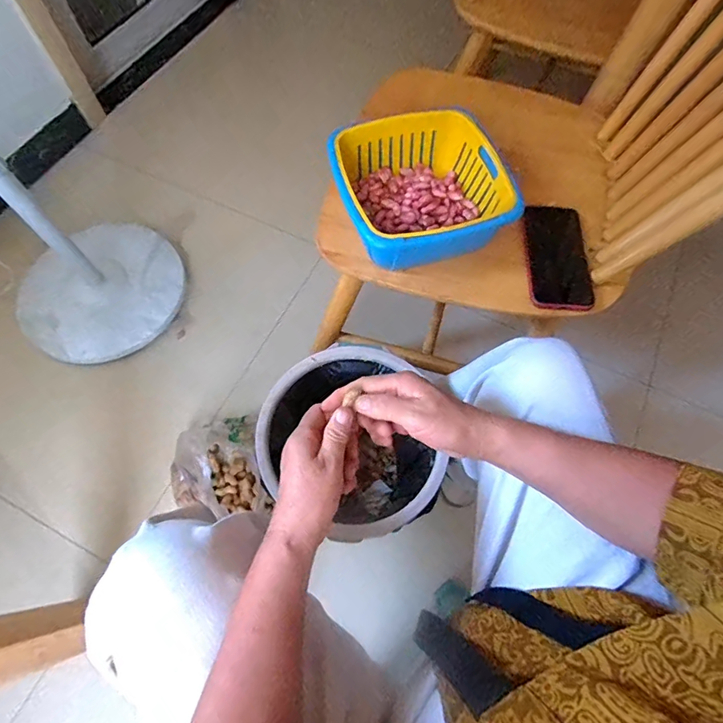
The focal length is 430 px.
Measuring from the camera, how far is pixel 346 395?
1.276 ft

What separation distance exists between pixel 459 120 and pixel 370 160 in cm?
12.3

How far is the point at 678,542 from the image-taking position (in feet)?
1.044

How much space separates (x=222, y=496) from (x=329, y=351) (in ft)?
1.234

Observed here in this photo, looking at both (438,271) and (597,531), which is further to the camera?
(438,271)

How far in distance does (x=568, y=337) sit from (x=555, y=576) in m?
0.680

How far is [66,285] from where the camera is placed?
95.6cm

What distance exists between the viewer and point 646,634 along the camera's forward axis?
0.783 ft

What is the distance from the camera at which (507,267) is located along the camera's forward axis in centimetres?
55.2

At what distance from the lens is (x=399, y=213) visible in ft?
1.768

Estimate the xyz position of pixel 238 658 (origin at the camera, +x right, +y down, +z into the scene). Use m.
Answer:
(-0.081, 0.195, 0.282)

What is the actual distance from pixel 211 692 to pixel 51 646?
47.1cm

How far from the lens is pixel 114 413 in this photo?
90.1 centimetres

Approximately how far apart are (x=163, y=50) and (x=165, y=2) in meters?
0.133

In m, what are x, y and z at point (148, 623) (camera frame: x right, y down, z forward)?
(-0.160, 0.197, 0.322)

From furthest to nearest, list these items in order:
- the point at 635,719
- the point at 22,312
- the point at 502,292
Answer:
the point at 22,312 > the point at 502,292 > the point at 635,719

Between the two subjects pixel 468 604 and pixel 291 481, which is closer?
pixel 291 481

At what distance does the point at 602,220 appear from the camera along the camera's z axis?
59.2 centimetres

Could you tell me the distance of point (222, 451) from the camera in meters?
0.831

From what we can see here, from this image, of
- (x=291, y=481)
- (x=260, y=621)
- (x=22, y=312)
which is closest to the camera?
(x=260, y=621)

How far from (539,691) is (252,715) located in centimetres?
17.0

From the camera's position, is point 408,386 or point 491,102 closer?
point 408,386

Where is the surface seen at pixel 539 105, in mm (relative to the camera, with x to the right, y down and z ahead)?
(285, -412, 690)
